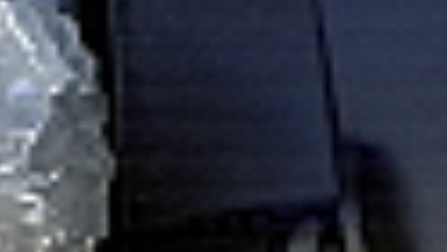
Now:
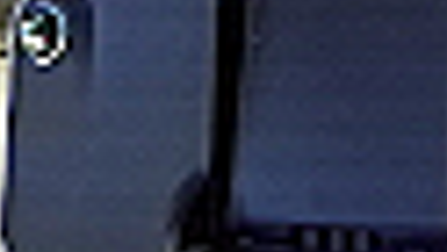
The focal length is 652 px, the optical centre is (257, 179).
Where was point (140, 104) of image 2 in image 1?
hidden
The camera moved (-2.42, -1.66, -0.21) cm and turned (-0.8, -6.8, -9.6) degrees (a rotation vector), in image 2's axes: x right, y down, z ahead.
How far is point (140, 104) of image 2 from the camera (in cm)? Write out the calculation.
Same point in image 1: hidden, so can't triangulate
Depth ~ 54.1 cm
